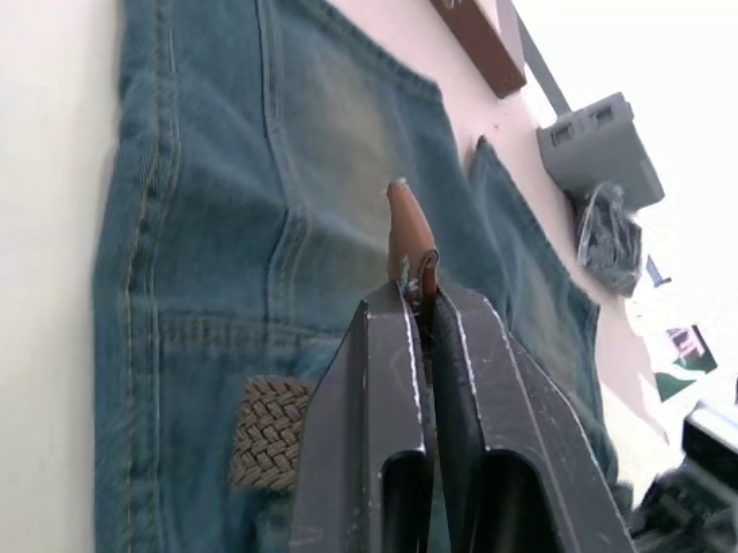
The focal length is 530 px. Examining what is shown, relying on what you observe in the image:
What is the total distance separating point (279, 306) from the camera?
22.3 cm

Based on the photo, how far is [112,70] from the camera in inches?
8.10

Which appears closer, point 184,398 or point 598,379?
point 184,398

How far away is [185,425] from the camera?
0.565 ft

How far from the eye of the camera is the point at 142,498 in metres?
0.155

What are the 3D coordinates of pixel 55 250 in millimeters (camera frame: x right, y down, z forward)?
(-99, -8, 167)

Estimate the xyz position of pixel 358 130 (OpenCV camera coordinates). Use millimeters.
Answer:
(-7, -91, 329)

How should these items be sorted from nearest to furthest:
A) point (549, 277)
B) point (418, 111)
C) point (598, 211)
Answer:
point (418, 111)
point (549, 277)
point (598, 211)

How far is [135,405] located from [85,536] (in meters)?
0.036

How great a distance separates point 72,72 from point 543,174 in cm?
58.4

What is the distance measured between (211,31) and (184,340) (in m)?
0.152

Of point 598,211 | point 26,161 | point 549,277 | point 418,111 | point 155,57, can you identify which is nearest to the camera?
point 26,161

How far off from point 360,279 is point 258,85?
0.110 m

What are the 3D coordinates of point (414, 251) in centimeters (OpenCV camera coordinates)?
(0.8, -0.4, 8.8)

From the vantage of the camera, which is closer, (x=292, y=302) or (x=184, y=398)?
(x=184, y=398)

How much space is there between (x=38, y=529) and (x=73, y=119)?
0.431 feet

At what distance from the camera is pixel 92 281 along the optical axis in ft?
0.559

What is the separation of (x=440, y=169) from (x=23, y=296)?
29.7 cm

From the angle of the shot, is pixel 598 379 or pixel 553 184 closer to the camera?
pixel 598 379

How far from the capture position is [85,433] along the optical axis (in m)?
0.156

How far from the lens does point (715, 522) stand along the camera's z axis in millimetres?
301

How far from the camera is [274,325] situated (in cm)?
21.8

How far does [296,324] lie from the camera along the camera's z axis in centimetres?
22.7
